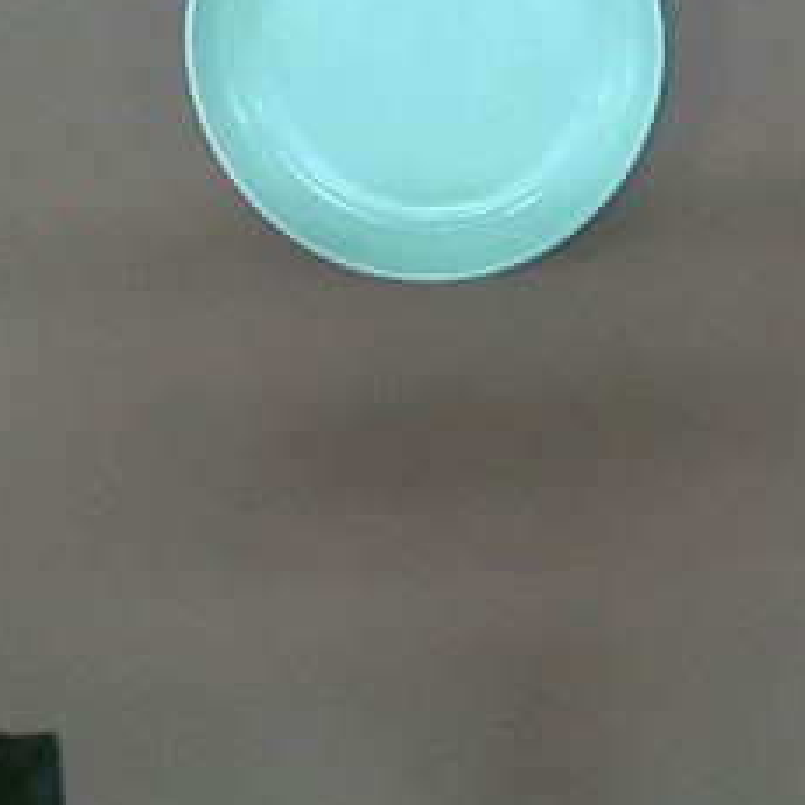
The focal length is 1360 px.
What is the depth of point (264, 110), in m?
0.58
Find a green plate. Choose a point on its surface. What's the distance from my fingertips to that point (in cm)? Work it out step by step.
Where the fingertips would meet: pixel (468, 762), depth ≈ 16.4 cm
Green plate: pixel (421, 15), depth ≈ 58.0 cm
Ahead = object depth - fingertip depth = 58.0 - 16.4 = 41.6 cm
Right of the fingertips ≈ -4.6 cm
Down from the fingertips ≈ -16.2 cm
Distance = √(ahead² + right² + down²) = √(41.6² + (-4.6)² + (-16.2)²) = 44.9 cm
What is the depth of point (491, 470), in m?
0.64
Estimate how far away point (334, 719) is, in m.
0.67
